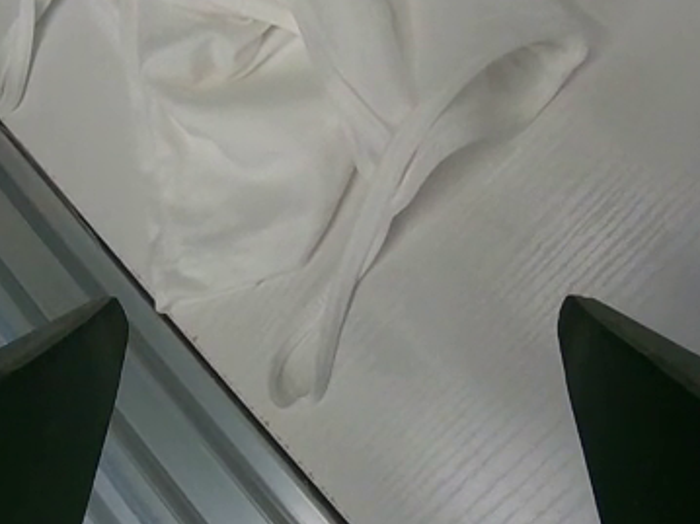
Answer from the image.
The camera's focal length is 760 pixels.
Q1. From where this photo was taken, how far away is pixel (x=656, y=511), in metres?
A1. That's 0.108 metres.

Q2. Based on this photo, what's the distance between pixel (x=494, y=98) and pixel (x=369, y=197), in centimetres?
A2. Around 5.3 centimetres.

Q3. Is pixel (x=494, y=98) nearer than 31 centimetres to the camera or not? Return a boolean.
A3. True

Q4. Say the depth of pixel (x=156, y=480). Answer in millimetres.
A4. Its depth is about 304 millimetres.

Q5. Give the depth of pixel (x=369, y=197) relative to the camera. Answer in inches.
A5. Depth: 10.2 inches.

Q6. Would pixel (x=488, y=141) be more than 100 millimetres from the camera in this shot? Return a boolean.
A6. True

